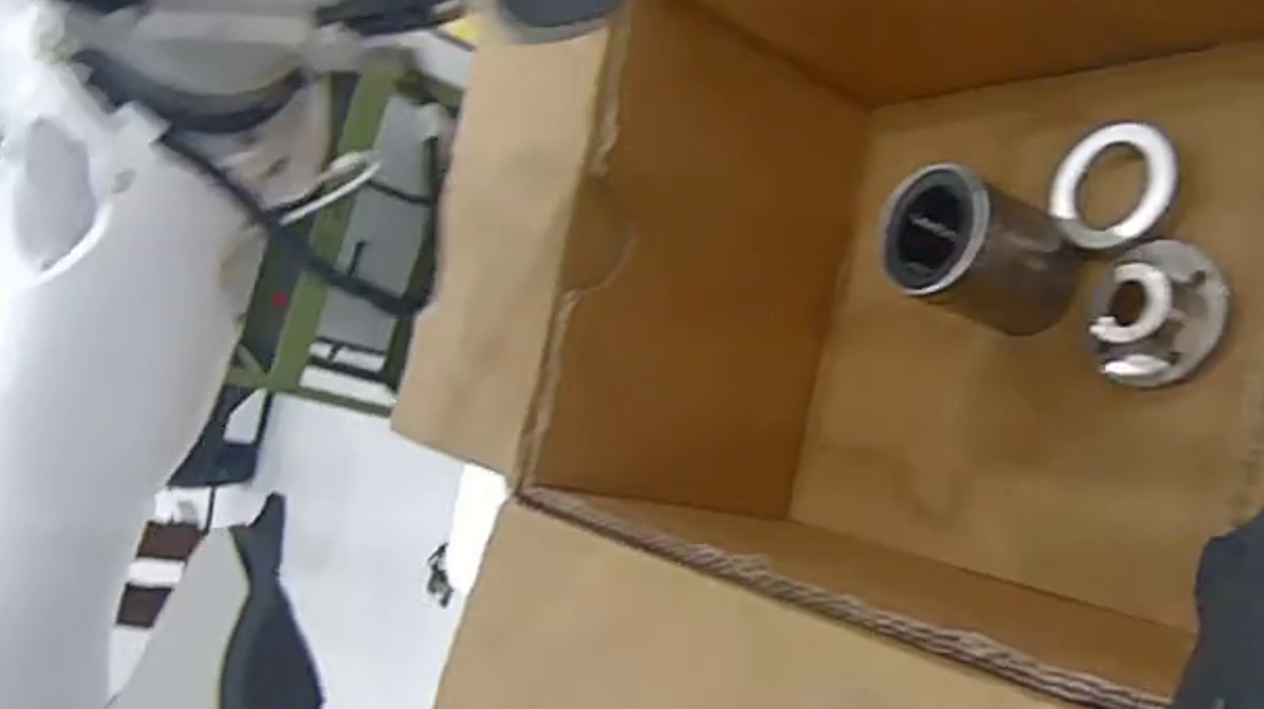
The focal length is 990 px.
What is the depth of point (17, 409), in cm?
34.5
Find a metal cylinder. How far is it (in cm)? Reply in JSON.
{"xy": [966, 247], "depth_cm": 36.7}
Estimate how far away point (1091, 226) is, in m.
0.403
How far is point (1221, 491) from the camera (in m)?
0.350
